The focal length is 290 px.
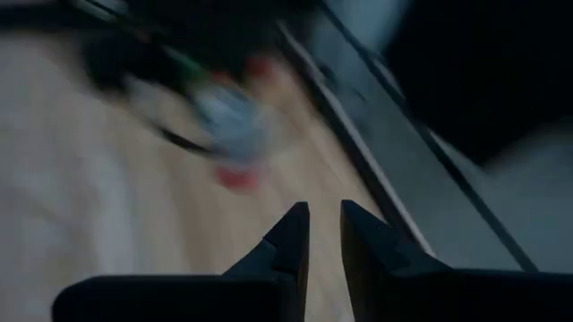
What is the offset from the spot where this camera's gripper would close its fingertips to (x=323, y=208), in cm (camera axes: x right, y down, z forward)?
(4.0, 4.9, 31.4)

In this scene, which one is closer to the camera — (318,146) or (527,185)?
(318,146)

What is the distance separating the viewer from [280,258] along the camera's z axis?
0.207 ft

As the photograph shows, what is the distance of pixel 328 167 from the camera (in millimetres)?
459

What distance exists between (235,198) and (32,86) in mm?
373

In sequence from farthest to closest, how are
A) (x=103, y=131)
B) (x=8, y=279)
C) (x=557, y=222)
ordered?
(x=557, y=222) → (x=103, y=131) → (x=8, y=279)

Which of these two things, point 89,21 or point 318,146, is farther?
point 89,21

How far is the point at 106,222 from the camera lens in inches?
14.44

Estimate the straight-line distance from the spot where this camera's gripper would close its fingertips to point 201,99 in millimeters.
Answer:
208

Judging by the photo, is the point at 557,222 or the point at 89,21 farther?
the point at 557,222

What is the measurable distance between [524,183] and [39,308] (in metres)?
2.07

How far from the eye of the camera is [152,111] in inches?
18.26

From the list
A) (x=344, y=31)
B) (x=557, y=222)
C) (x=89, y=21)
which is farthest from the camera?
(x=344, y=31)

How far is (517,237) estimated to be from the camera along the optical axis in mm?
1444

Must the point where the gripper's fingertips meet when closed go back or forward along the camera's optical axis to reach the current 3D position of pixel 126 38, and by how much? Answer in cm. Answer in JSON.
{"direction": "forward", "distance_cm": 8.8}

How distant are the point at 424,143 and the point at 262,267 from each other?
5.889ft

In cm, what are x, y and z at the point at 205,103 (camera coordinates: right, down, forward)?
(-7.9, -5.6, 27.8)

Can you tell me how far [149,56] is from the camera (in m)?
0.20

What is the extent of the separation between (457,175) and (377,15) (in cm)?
136.1

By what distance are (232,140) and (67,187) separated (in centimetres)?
26.1

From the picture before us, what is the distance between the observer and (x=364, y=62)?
6.400 ft

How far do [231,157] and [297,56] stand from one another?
327mm

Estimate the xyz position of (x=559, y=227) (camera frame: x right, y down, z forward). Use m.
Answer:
(1.421, 0.344, 1.513)

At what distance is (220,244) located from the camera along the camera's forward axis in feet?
1.23

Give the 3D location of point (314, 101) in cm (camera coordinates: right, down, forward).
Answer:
(4.7, -11.0, 52.7)

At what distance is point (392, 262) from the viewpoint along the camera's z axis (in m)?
0.06

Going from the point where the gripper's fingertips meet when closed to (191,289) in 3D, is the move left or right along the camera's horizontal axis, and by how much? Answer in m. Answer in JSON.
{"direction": "left", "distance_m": 0.022}
